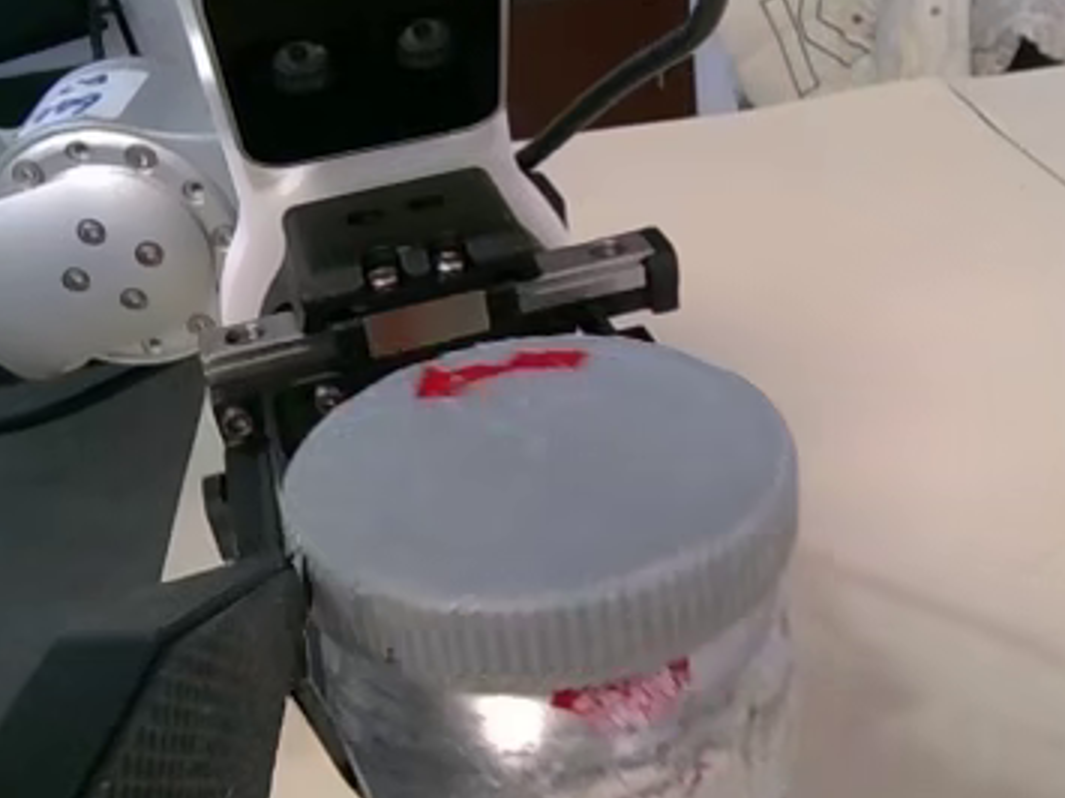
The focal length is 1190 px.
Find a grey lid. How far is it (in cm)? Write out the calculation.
Location: (565, 508)
Opposite edges: (293, 540), (797, 484)
Apparent span = √((797 − 293)² + (540 − 484)²) = 507 px
Physical span ≈ 4.4 cm
Distance = focal length × physical span / apparent span = 1190 × 4.4 / 507 = 10.3 cm
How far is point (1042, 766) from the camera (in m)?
0.289
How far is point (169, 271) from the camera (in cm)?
25.2
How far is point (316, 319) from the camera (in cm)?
17.5
